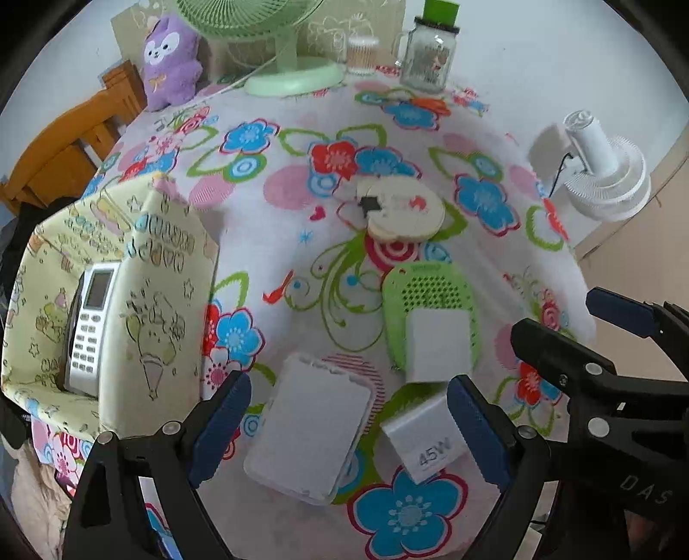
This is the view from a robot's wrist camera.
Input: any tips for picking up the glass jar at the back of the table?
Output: Grip it gently around the body and keep it upright, since glass can crack or slip.
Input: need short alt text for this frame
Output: Robot gripper over a cluttered floral tabletop
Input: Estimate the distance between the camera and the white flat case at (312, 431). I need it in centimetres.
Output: 13.3
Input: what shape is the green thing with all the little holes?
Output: It's a flat, rounded oblong.
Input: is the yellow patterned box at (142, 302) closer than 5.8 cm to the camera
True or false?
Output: false
